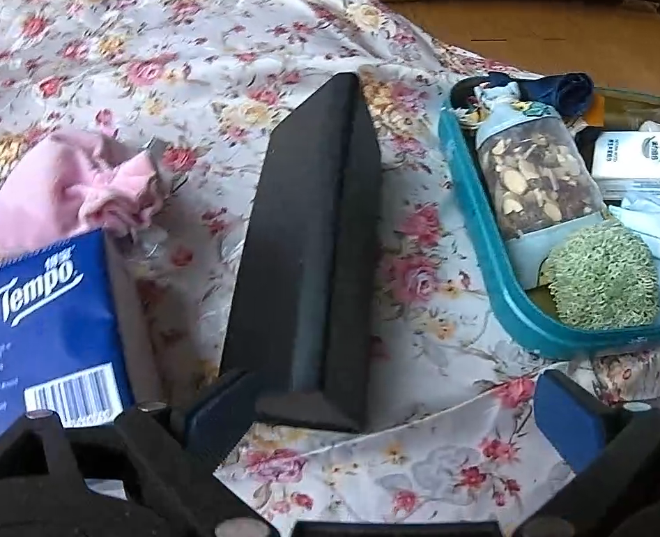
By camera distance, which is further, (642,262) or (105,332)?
(642,262)

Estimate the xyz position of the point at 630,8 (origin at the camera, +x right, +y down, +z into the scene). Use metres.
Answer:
(0.818, -0.735, 1.142)

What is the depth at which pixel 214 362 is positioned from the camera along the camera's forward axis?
9.30 inches

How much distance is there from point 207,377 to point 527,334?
6.01 inches

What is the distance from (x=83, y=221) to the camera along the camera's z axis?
209 mm

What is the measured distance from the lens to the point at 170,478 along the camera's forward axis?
0.247 feet

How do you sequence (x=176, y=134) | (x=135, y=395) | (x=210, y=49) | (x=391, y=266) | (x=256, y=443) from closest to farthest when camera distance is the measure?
1. (x=135, y=395)
2. (x=256, y=443)
3. (x=391, y=266)
4. (x=176, y=134)
5. (x=210, y=49)

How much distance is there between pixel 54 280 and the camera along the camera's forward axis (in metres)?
0.189

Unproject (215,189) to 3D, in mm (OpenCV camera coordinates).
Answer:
(-65, -44, 285)

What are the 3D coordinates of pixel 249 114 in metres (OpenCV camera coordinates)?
(-0.052, -0.095, 0.314)

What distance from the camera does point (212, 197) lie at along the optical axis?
28.2 cm

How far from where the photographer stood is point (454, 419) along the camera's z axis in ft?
0.729

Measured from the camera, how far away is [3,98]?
32.0 centimetres

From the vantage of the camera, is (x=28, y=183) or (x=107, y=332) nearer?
(x=107, y=332)

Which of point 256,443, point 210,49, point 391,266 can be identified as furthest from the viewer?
point 210,49

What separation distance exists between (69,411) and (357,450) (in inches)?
4.77

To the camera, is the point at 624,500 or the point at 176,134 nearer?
the point at 624,500

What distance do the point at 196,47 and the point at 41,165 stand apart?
0.570 ft

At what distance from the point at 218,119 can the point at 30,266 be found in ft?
0.527

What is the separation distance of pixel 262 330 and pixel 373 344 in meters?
0.065

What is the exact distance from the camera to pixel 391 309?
0.253 m

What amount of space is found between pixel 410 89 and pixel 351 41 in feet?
0.263

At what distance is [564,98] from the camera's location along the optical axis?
0.980 feet
